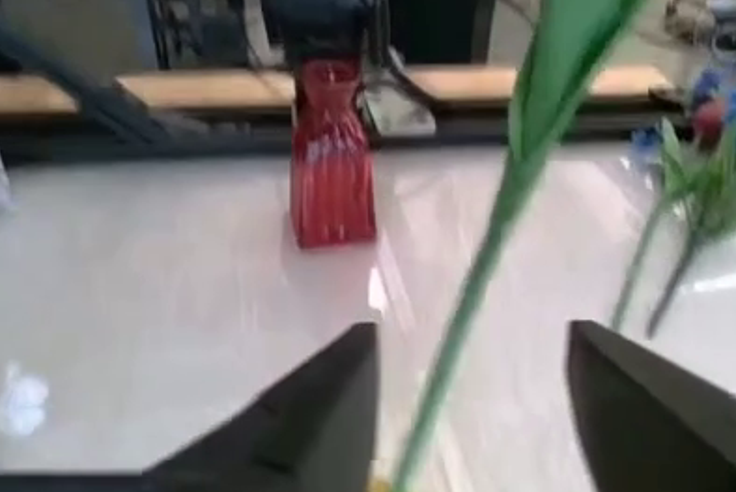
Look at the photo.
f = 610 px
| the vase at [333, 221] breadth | 48 mm. |
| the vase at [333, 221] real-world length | 115 mm. |
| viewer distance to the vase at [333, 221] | 393 mm. |
